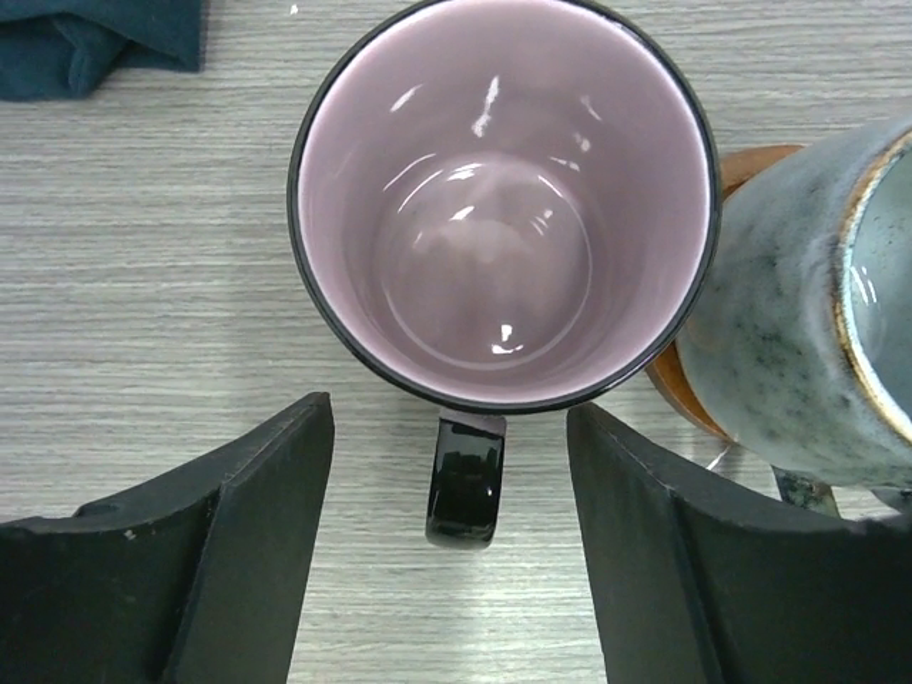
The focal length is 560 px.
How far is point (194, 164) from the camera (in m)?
0.21
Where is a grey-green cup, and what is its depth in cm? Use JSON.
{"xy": [812, 328], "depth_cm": 11.4}
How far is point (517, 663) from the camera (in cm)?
19.8
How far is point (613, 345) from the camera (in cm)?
12.5
